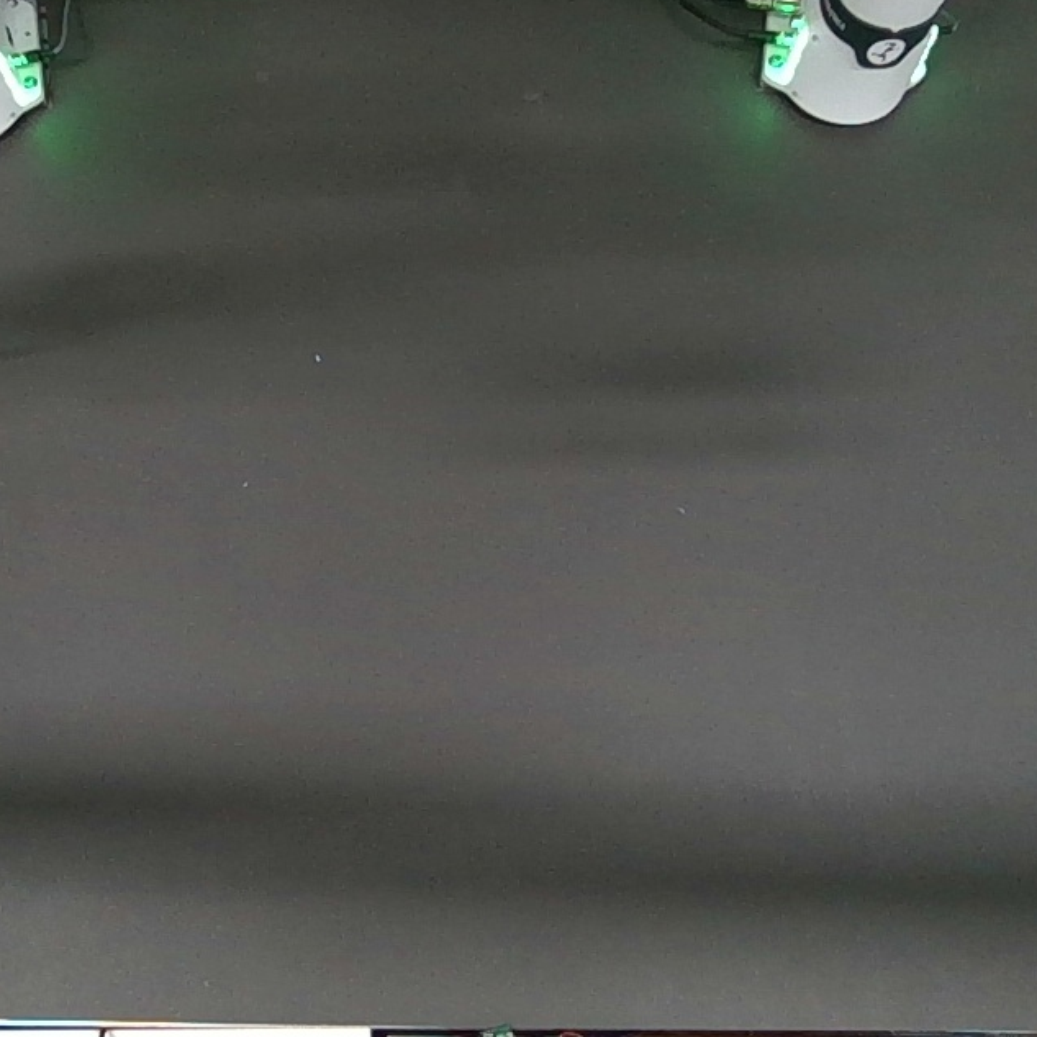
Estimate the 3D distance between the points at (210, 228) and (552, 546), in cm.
52.6
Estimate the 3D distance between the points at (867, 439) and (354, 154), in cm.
63.7
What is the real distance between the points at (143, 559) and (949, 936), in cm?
81.4
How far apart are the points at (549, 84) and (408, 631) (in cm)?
66.3
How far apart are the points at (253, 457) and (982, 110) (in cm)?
92.0
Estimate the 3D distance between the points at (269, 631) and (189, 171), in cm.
54.9
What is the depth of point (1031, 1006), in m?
0.911
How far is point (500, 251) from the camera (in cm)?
119.0
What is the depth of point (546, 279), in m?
1.174
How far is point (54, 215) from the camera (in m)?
1.226
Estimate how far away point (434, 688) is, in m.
1.026
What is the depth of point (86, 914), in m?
0.967
